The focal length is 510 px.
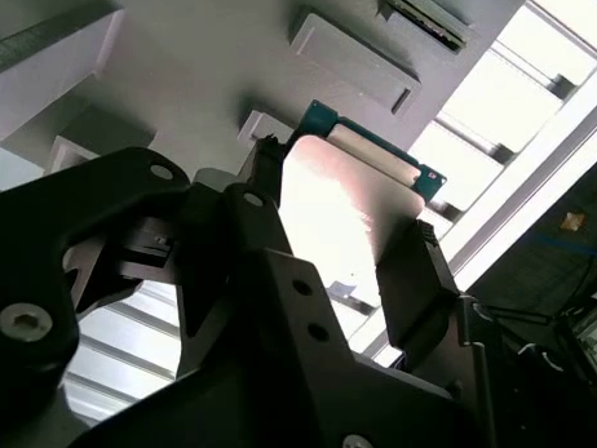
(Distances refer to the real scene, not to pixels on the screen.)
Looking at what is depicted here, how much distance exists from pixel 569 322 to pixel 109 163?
1291 millimetres

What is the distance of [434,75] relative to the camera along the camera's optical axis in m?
0.227

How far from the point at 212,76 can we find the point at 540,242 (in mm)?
1111

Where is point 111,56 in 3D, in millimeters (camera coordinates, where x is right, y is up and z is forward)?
(-82, 74, 226)

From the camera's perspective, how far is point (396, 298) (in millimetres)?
146

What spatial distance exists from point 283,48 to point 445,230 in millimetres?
130

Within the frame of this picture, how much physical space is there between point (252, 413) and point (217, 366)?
0.034 ft

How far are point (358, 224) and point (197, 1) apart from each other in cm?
12.5

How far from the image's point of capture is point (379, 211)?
152 millimetres

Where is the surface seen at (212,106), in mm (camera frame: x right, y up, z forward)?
(-39, 54, 237)

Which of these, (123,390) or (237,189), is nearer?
(237,189)

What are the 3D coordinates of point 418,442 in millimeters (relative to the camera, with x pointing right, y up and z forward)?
(18, -33, 75)

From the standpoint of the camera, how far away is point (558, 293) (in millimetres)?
1241

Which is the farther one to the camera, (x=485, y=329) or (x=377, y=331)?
(x=377, y=331)

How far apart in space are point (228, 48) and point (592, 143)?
179 millimetres

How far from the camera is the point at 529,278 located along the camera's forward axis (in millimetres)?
1220

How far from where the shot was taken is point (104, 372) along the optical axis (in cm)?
34.3

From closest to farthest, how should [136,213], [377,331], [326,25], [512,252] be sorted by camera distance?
[136,213], [326,25], [377,331], [512,252]

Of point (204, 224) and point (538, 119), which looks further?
point (538, 119)

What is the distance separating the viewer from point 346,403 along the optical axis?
7.0 cm

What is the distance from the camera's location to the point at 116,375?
0.344m

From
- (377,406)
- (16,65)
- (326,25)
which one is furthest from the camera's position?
(326,25)

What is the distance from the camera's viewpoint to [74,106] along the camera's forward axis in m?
0.239
